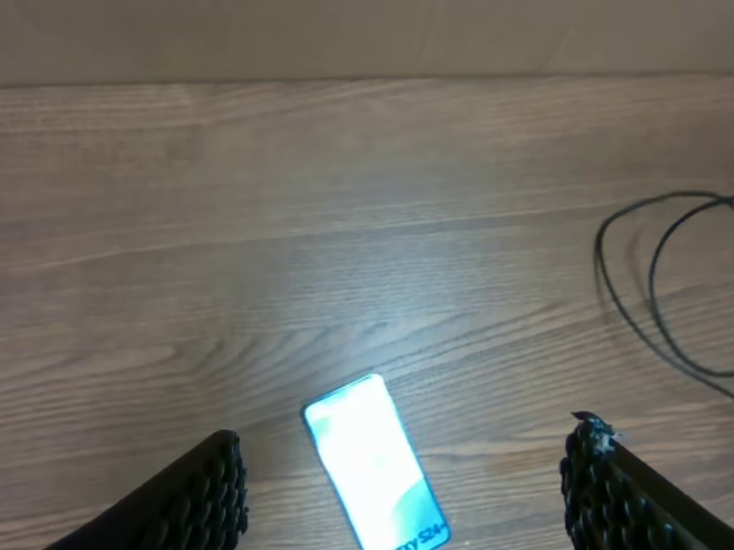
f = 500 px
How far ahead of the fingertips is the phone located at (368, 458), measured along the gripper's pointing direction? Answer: Estimated 10.0 in.
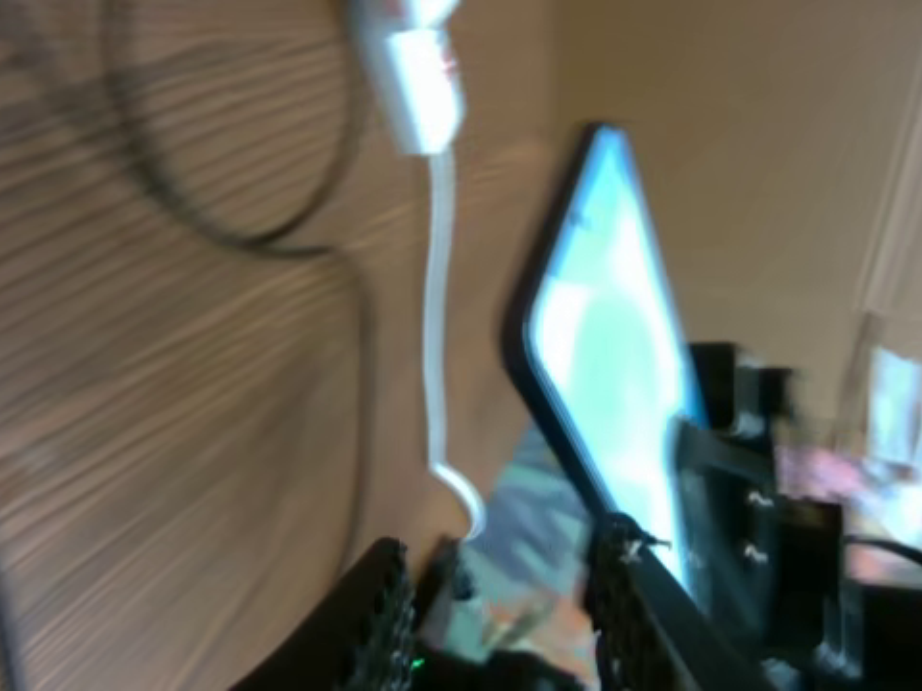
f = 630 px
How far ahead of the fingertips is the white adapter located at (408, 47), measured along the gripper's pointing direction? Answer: Estimated 14.8 in.
